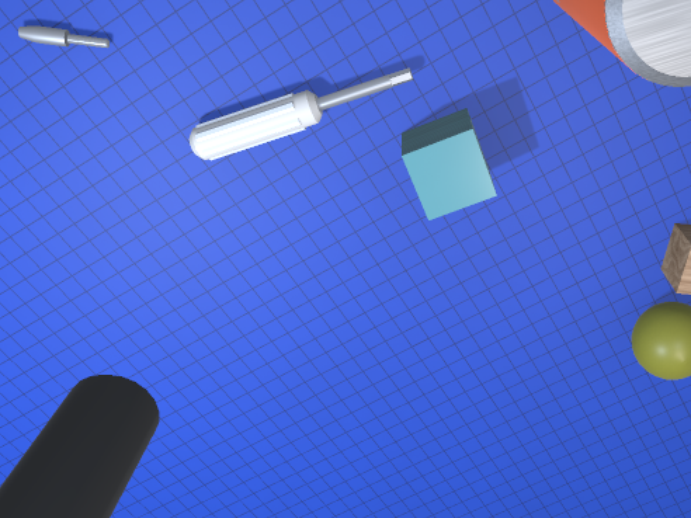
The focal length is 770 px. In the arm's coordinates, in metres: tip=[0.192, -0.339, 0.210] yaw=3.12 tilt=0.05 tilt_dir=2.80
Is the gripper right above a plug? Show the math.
Plug: pixel (59, 37)
Going straight down, the gripper lands at: (409, 31)
Gap right in the picture ~ -0.156 m
Gap up in the picture ~ -0.002 m
Picture right, in the arm's axes = (cos(yaw), sin(yaw)) = (cos(3.12), sin(3.12)) = (-1.000, 0.022)
Picture up, in the arm's axes = (-sin(yaw), cos(yaw)) = (-0.022, -1.000)
Move = gap right * picture right + gap up * picture up = -0.156 * (-1.000, 0.022) + (-0.002) * (-0.022, -1.000) = (0.156, -0.001) m
Goal = tip + move = (0.192, -0.339) + (0.156, -0.001) = (0.348, -0.340) m
Length of the move = sqrt(0.156**2 + (-0.001)**2) = 0.156 m
Lined up (within 0.02 m)? 0.156 >= 0.02, so no
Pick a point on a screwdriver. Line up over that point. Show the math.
Screwdriver: pixel (278, 118)
Going straight down, the gripper lands at: (409, 31)
Gap right in the picture ~ -0.060 m
Gap up in the picture ~ -0.036 m
Picture right, in the arm's axes = (cos(yaw), sin(yaw)) = (cos(3.12), sin(3.12)) = (-1.000, 0.022)
Picture up, in the arm's axes = (-sin(yaw), cos(yaw)) = (-0.022, -1.000)
Move = gap right * picture right + gap up * picture up = -0.060 * (-1.000, 0.022) + (-0.036) * (-0.022, -1.000) = (0.061, 0.035) m
Goal = tip + move = (0.192, -0.339) + (0.061, 0.035) = (0.253, -0.304) m
Length of the move = sqrt(0.061**2 + 0.035**2) = 0.070 m
Already lined up (within 0.02 m)? 0.070 >= 0.02, so no
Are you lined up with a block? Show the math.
Block: pixel (447, 164)
Going straight down, the gripper lands at: (409, 31)
Gap right in the picture ~ 0.017 m
Gap up in the picture ~ -0.052 m
Picture right, in the arm's axes = (cos(yaw), sin(yaw)) = (cos(3.12), sin(3.12)) = (-1.000, 0.022)
Picture up, in the arm's axes = (-sin(yaw), cos(yaw)) = (-0.022, -1.000)
Move = gap right * picture right + gap up * picture up = 0.017 * (-1.000, 0.022) + (-0.052) * (-0.022, -1.000) = (-0.016, 0.052) m
Goal = tip + move = (0.192, -0.339) + (-0.016, 0.052) = (0.176, -0.287) m
Length of the move = sqrt((-0.016)**2 + 0.052**2) = 0.054 m
Lined up (within 0.02 m)? 0.054 >= 0.02, so no
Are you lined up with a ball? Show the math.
Ball: pixel (672, 340)
Going straight down, the gripper lands at: (409, 31)
Gap right in the picture ~ 0.136 m
Gap up in the picture ~ -0.146 m
Picture right, in the arm's axes = (cos(yaw), sin(yaw)) = (cos(3.12), sin(3.12)) = (-1.000, 0.022)
Picture up, in the arm's axes = (-sin(yaw), cos(yaw)) = (-0.022, -1.000)
Move = gap right * picture right + gap up * picture up = 0.136 * (-1.000, 0.022) + (-0.146) * (-0.022, -1.000) = (-0.133, 0.149) m
Goal = tip + move = (0.192, -0.339) + (-0.133, 0.149) = (0.059, -0.190) m
Length of the move = sqrt((-0.133)**2 + 0.149**2) = 0.200 m
Lined up (within 0.02 m)? 0.200 >= 0.02, so no
